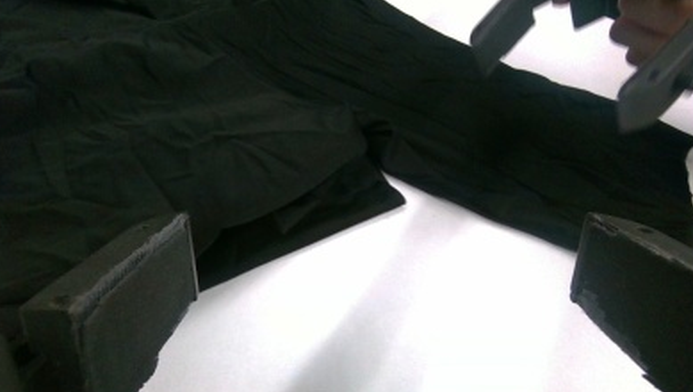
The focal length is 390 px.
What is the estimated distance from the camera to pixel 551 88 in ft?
1.10

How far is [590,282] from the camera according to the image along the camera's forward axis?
0.261 feet

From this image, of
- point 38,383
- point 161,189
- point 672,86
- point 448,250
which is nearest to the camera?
point 38,383

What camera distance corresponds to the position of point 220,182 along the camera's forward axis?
0.605ft

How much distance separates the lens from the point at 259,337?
0.17 m

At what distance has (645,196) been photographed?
268 millimetres

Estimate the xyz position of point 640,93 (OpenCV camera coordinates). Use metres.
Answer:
(0.112, -0.039, 0.146)

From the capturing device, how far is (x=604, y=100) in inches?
13.24

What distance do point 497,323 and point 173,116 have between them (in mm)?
210

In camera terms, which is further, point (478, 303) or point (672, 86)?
point (478, 303)

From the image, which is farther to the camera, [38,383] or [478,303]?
[478,303]

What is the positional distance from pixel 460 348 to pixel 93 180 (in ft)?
0.63

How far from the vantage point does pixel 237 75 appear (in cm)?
25.8

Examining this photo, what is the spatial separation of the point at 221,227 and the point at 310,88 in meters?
0.13

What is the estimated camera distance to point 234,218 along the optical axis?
0.573 feet

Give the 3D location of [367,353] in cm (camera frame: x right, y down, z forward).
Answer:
(0.9, 6.9, 16.9)

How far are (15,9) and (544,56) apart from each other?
0.44m

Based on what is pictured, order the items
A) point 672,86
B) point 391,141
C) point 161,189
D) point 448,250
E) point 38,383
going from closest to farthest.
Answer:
point 38,383, point 672,86, point 161,189, point 448,250, point 391,141

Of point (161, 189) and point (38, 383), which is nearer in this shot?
point (38, 383)

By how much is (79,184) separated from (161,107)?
0.223 feet

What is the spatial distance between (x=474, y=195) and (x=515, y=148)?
66 mm

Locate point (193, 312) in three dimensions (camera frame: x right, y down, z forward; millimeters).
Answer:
(-66, 50, 166)

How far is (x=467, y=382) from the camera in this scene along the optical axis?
0.17 metres
